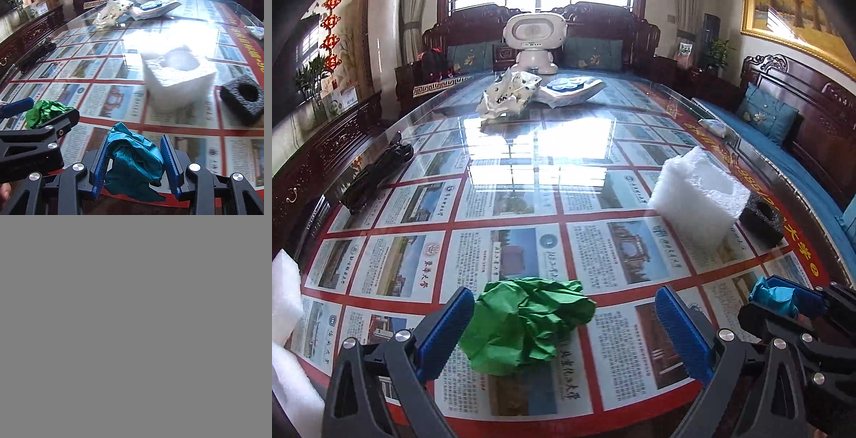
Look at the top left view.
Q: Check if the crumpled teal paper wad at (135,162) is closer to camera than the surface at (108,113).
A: yes
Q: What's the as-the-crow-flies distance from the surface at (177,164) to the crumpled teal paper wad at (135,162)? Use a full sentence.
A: Measured in 3D, the distance from the surface at (177,164) to the crumpled teal paper wad at (135,162) is 28 millimetres.
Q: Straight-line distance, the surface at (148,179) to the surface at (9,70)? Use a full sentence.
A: The straight-line distance between the surface at (148,179) and the surface at (9,70) is 552 millimetres.
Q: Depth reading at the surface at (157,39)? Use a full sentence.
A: From where the picture was taken, the surface at (157,39) is about 337 millimetres away.
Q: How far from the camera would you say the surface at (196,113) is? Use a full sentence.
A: From where the picture was taken, the surface at (196,113) is about 187 millimetres away.
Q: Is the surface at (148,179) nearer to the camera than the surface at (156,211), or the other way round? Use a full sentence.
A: The nearer to the camera, of the surface at (156,211) and the surface at (148,179), is the surface at (148,179).
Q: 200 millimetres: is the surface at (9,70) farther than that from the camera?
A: yes
